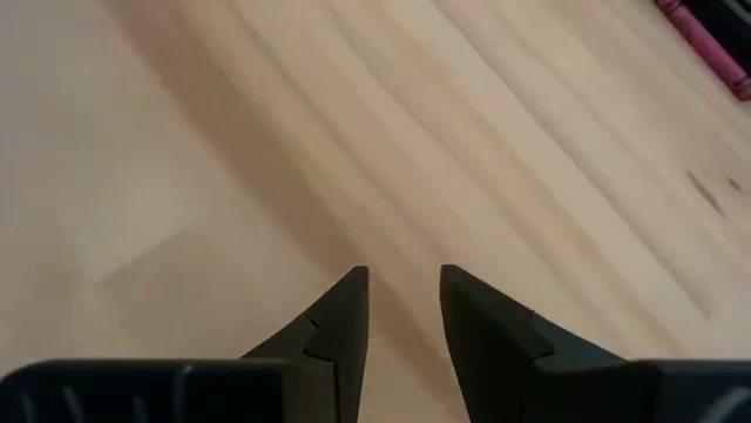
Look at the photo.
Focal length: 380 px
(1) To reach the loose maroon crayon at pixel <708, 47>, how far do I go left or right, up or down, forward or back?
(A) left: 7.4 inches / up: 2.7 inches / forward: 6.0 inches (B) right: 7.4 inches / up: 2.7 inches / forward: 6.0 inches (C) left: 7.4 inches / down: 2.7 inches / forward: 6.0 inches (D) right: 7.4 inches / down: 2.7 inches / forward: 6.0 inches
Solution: B
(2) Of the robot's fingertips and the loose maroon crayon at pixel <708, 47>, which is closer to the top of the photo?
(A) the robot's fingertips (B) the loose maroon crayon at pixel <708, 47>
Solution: B
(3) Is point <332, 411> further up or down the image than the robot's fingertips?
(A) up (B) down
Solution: B
